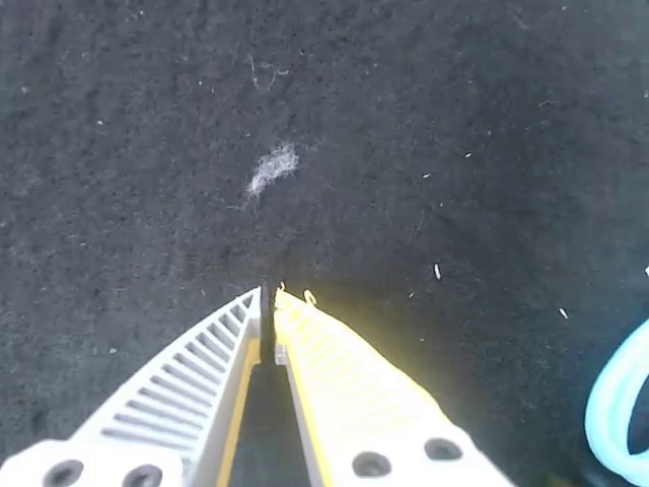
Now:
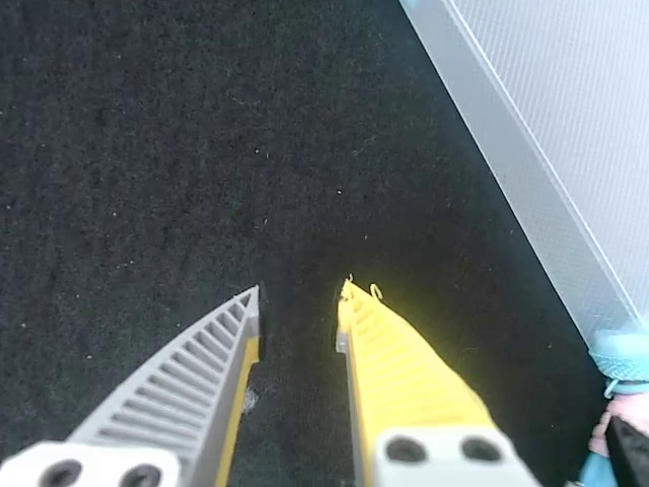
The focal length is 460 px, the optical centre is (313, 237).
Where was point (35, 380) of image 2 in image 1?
[42, 165]
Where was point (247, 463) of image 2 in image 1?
[292, 245]
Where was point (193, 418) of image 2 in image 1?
on the gripper
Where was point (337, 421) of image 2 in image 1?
[392, 195]
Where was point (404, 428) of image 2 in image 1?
on the gripper
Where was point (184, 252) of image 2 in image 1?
[199, 14]
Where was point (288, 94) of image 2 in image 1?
out of view
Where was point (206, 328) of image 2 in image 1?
on the gripper
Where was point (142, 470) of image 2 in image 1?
on the gripper
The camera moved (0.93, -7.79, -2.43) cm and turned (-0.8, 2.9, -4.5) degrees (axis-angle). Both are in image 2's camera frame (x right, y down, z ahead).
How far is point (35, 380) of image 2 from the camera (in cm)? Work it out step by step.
Same point in image 1: (42, 165)
Lens distortion: small
With the camera's turn undone = (42, 165) rotated by (0.8, -2.9, 4.5) degrees = (16, 133)
Shift in y = 133 − 380 = -247 px
Pixels from centre = 133 − 237 = -104 px
Depth = (focal length × move down − pixels from centre × move ahead) / shift = (460 × (-7.79) − (-104) × (-2.43)) / (-247) = (-3583.4 − 252.72) / (-247) = -3836.12 / (-247) = 15.5 cm
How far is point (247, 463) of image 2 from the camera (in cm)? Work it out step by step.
Same point in image 1: (292, 245)
Lens distortion: small
With the camera's turn undone = (292, 245) rotated by (0.8, -2.9, 4.5) degrees = (268, 236)
Shift in y = 236 − 463 = -227 px
Pixels from centre = 236 − 237 = -1 px
Depth = (focal length × move down − pixels from centre × move ahead) / shift = (460 × (-7.79) − (-1) × (-2.43)) / (-227) = (-3583.4 − 2.43) / (-227) = -3585.83 / (-227) = 15.8 cm
